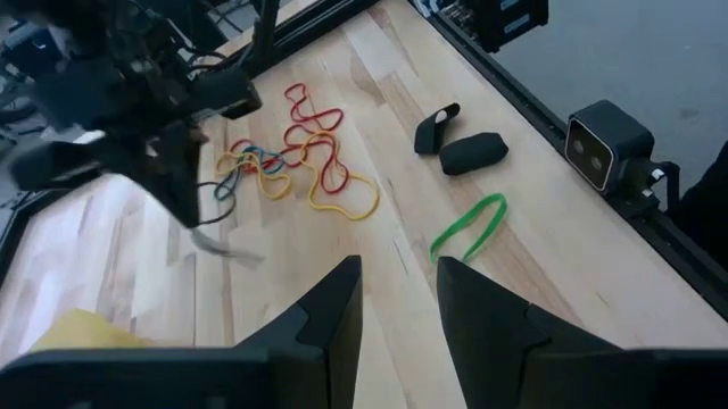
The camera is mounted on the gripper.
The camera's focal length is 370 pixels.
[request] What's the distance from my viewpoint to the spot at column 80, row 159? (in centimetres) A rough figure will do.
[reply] Close to 29 centimetres.
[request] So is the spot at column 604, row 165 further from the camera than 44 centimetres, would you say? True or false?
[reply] false
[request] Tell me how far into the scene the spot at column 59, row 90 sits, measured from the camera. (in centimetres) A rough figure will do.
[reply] Roughly 23 centimetres.
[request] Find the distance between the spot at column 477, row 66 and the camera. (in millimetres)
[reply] 386 millimetres.
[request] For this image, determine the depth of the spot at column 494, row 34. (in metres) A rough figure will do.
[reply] 0.62 metres from the camera.
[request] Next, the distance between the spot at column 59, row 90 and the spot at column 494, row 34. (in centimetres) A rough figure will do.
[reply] roughly 61 centimetres
